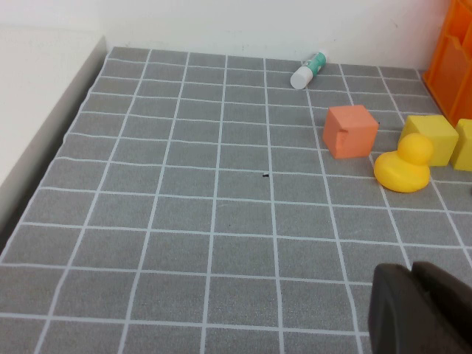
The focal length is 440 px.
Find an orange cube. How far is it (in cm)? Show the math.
Pixel: (352, 130)
Endpoints: (323, 133), (377, 130)
Size in the image = √((377 − 323)² + (133 − 130)²) = 54 px
Actual size ≈ 5.6 cm
Distance from the camera = focal length × actual size / size in the image = 440 × 5.6 / 54 = 45.6 cm
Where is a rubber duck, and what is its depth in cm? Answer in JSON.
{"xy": [401, 166], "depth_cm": 42.4}
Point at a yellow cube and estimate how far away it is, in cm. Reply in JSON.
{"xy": [436, 136], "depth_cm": 43.9}
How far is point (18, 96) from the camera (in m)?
0.502
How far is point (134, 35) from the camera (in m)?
0.628
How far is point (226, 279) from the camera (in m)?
0.341
